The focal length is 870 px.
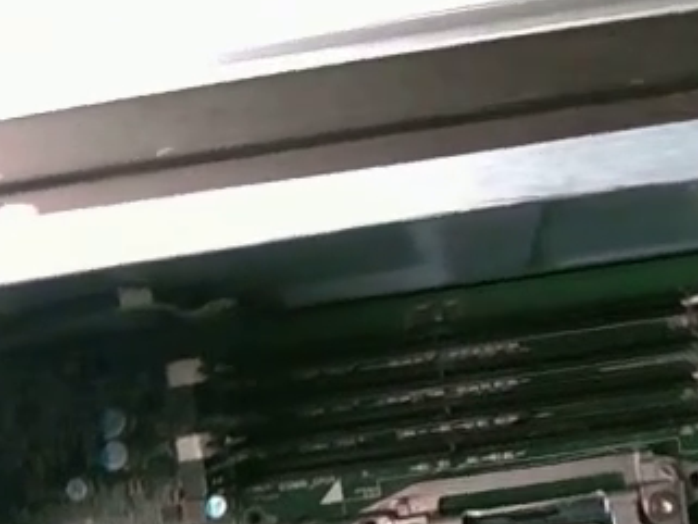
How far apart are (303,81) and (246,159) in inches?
0.42

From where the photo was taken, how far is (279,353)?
0.818ft

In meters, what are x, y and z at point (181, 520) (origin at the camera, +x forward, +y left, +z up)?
(0.248, 0.048, -0.074)

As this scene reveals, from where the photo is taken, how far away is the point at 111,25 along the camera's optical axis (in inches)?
11.68

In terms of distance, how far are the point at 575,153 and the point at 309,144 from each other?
29 mm

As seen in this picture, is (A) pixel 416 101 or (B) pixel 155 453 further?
(B) pixel 155 453

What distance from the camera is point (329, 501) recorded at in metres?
0.24

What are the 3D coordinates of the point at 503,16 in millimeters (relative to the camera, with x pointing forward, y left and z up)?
(278, -49, 77)

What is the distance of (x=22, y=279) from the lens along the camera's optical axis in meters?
0.10

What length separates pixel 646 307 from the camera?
0.23 metres

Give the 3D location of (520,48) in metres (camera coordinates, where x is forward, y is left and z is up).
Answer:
(0.096, -0.019, 0.023)

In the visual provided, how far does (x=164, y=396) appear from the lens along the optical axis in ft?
0.83

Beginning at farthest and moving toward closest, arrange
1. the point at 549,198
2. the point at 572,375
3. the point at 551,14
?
the point at 551,14 → the point at 572,375 → the point at 549,198

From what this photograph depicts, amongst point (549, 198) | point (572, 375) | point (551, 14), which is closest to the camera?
point (549, 198)

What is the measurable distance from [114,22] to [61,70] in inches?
0.89

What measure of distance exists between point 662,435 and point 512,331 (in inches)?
2.02

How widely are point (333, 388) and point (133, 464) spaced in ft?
0.20

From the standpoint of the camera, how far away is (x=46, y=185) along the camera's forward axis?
10.5cm

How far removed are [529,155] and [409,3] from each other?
0.20m

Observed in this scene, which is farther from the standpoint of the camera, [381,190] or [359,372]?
[359,372]

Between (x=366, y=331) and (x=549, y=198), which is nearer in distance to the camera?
(x=549, y=198)

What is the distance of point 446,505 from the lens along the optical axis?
235mm

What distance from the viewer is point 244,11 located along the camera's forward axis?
0.29 metres
